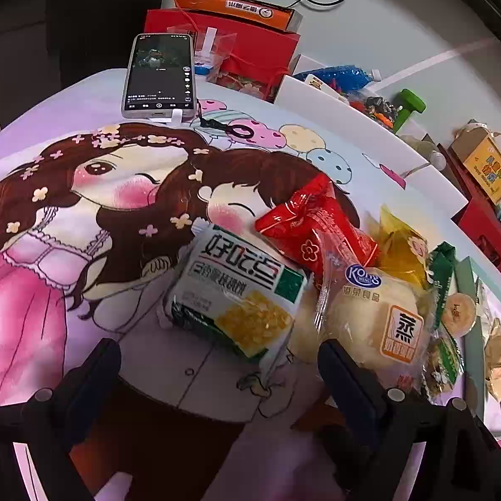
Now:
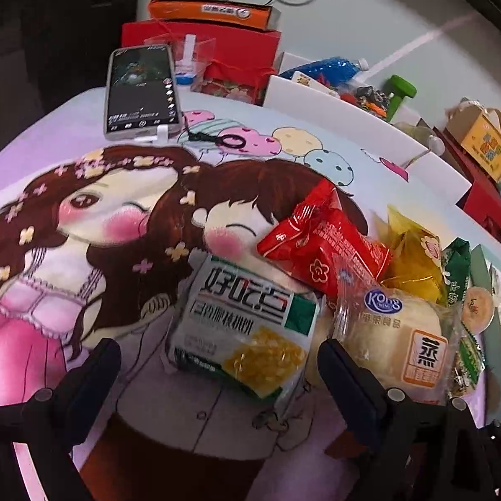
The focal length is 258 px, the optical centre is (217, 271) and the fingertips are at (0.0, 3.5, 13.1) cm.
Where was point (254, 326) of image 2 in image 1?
[247, 289]
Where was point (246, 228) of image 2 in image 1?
[246, 208]
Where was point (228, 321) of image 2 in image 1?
[224, 281]
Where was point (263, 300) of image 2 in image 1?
[256, 267]
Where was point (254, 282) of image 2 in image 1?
[249, 251]
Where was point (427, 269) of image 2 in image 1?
[411, 265]
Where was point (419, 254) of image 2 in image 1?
[405, 252]
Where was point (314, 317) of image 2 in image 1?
[301, 288]
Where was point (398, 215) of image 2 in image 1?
[390, 216]
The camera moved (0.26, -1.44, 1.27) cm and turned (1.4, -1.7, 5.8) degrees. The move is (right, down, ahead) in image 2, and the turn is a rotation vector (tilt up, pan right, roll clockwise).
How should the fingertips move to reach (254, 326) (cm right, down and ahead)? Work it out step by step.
Match in image 1: (247, 289)
Lens distortion: small
With the camera's turn undone = (247, 289) rotated by (-1.4, 1.7, -5.8) degrees = (257, 292)
Disparity in y = 292 - 326 = -34 px
Pixels from centre = 292 - 271 = 21 px
Depth = (focal length · move down - pixels from centre · move ahead) / disparity = (258 · (-1.44) - 21 · 1.27) / (-34) = (-371.52 - 26.67) / (-34) = -398.19 / (-34) = 11.7 cm
Right of the camera = (x - centre x) · depth / focal length = (254 - 217) · 11.7 / 258 = 1.7 cm
Down from the camera = (y - centre y) · depth / focal length = (326 - 271) · 11.7 / 258 = 2.5 cm
From the fingertips = (right, down, depth) - fingertips = (1.7, 2.5, 11.7) - (0.0, 3.5, 13.1) = (1.7, -1.0, -1.4) cm
If I closed now, would that point be between the fingertips? maybe
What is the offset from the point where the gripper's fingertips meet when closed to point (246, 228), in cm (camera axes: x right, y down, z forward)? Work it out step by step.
Match in image 1: (246, 208)
Lens distortion: small
With the camera's turn undone = (246, 208) rotated by (-1.4, 1.7, -5.8) degrees = (247, 211)
Disparity in y = 211 - 228 = -17 px
Pixels from centre = 211 - 271 = -60 px
Depth = (focal length · move down - pixels from centre · move ahead) / disparity = (258 · (-1.44) - (-60) · 1.27) / (-17) = (-371.52 - (-76.2)) / (-17) = -295.32 / (-17) = 17.4 cm
Right of the camera = (x - centre x) · depth / focal length = (246 - 217) · 17.4 / 258 = 2.0 cm
Down from the camera = (y - centre y) · depth / focal length = (228 - 271) · 17.4 / 258 = -2.9 cm
From the fingertips = (right, down, depth) - fingertips = (2.0, -2.9, 17.4) - (0.0, 3.5, 13.1) = (2.0, -6.4, 4.3) cm
If I closed now, would that point be between the fingertips? no
